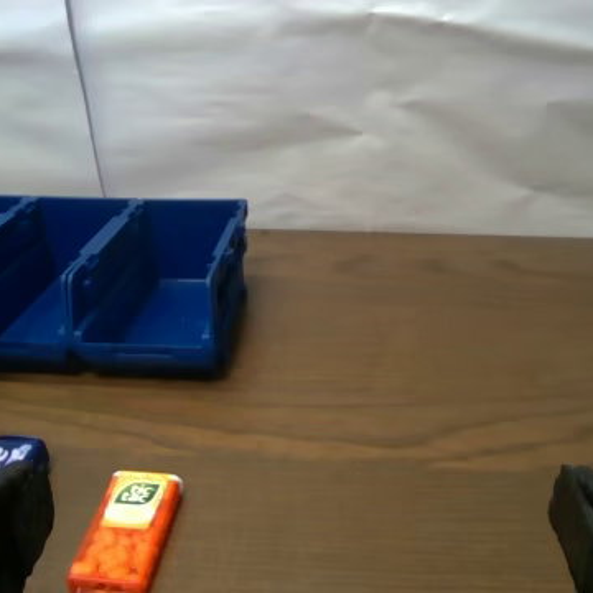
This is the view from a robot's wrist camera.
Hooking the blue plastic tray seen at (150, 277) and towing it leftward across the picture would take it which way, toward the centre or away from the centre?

away from the centre

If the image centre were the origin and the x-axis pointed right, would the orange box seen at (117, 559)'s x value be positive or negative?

negative

